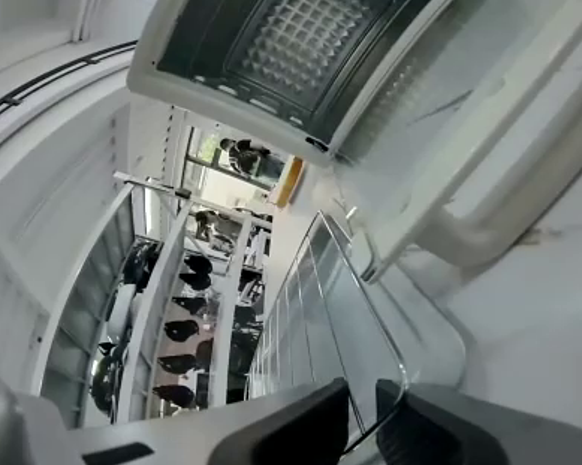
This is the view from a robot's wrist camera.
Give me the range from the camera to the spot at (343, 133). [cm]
26 centimeters
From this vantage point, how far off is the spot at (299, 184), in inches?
19 inches
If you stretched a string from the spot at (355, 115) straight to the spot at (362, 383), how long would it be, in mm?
271 millimeters
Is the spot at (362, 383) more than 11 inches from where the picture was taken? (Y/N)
N
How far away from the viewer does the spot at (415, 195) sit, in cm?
7 centimeters
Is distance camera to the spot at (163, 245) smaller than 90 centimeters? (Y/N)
N
